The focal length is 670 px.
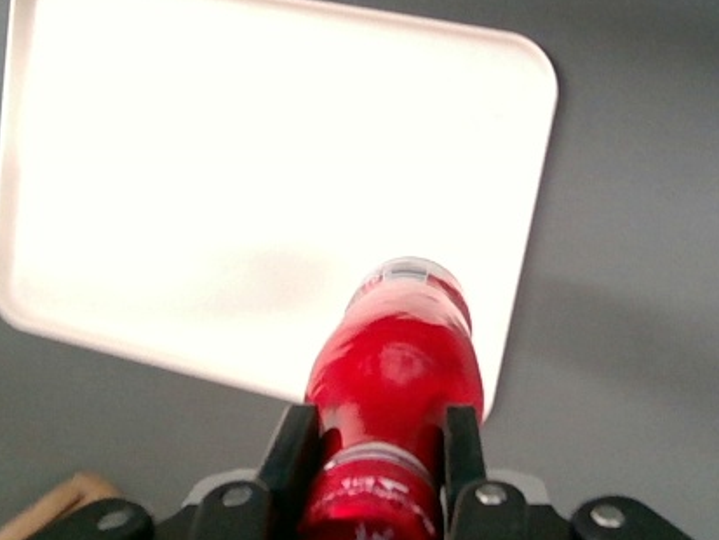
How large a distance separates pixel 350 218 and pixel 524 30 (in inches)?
6.30

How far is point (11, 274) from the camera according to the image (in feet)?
1.65

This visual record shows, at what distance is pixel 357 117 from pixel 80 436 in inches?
12.33

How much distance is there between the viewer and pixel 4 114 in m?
0.47

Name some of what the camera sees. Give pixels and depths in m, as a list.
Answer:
- tray (215, 161): 0.449 m
- bottle (376, 450): 0.132 m

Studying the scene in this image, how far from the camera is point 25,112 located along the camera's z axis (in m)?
0.47

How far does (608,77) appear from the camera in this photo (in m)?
0.38

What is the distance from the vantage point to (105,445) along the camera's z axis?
51.7 cm

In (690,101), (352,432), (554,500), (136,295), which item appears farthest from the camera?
(136,295)

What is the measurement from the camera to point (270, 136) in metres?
0.44

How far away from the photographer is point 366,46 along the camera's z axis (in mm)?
410

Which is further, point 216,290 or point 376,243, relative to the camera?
point 216,290

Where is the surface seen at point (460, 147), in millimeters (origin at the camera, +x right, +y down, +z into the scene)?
(63, -77, 411)

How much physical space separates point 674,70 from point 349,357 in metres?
0.31

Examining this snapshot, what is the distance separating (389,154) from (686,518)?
0.30 metres

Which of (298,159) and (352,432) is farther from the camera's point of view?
(298,159)

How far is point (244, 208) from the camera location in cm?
45.1

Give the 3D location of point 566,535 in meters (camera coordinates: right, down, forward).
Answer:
(0.033, 0.041, 0.106)
